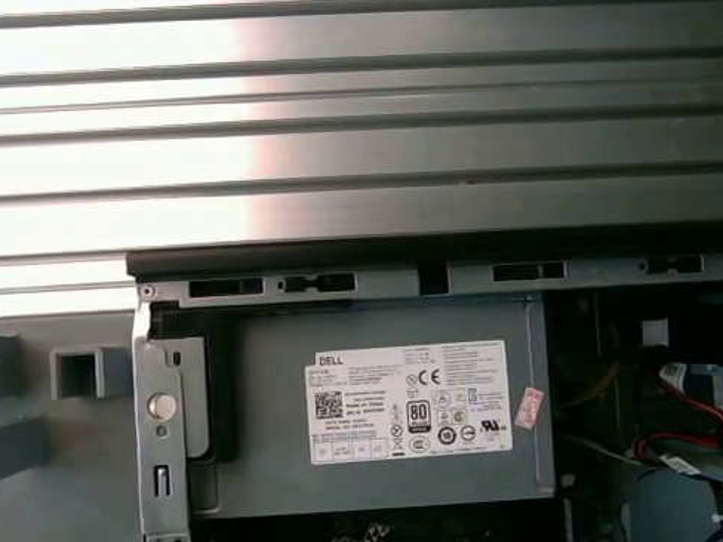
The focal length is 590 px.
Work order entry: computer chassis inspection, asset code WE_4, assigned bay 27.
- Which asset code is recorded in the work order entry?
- The recorded asset code is WE_4.
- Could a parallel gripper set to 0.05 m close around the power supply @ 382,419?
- no
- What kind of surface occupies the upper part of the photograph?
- Ridged, silver-coloured metal
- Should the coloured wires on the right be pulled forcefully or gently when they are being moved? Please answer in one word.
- Gently
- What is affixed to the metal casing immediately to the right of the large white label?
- A small pinkish-red sticker
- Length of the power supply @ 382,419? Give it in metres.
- 0.153 m.
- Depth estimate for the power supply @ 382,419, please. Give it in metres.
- Somewhere near 0.223 m.
